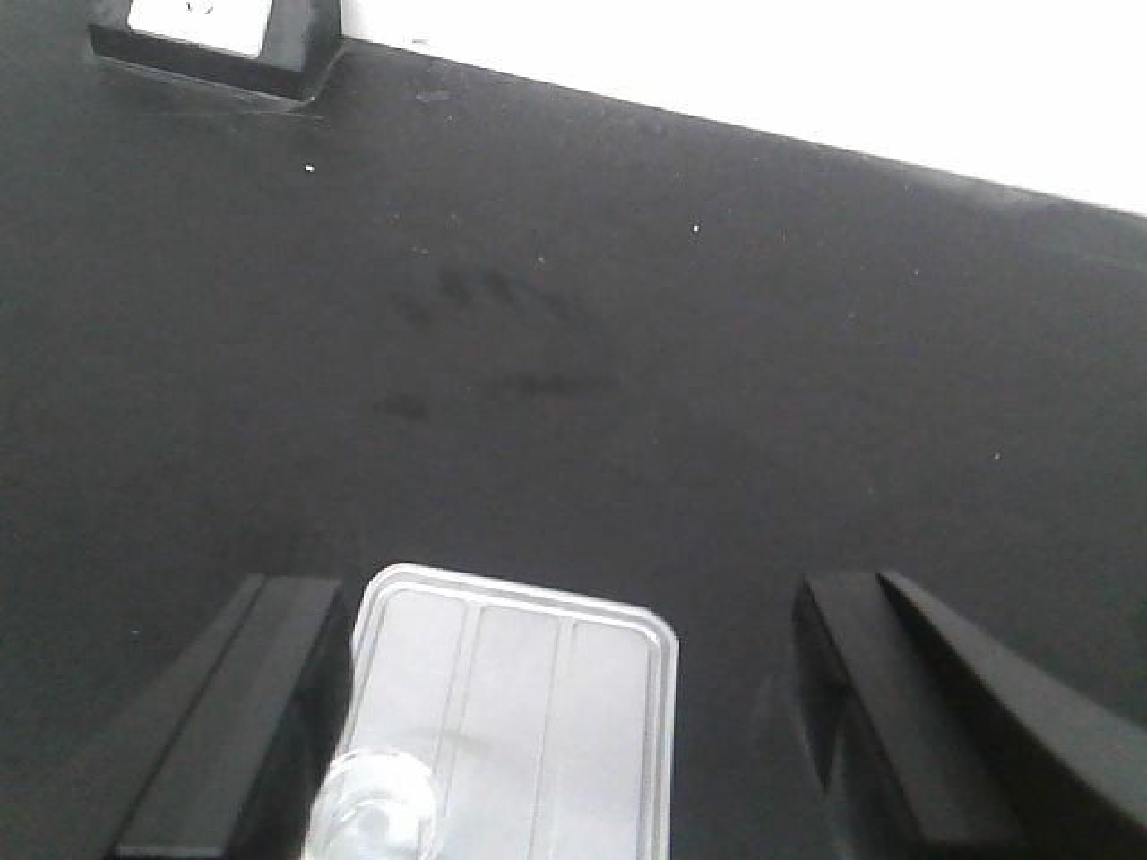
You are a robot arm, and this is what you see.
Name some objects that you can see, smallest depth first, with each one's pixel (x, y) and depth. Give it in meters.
clear plastic cup: [370, 803]; 0.360 m
white divided tray: [540, 721]; 0.393 m

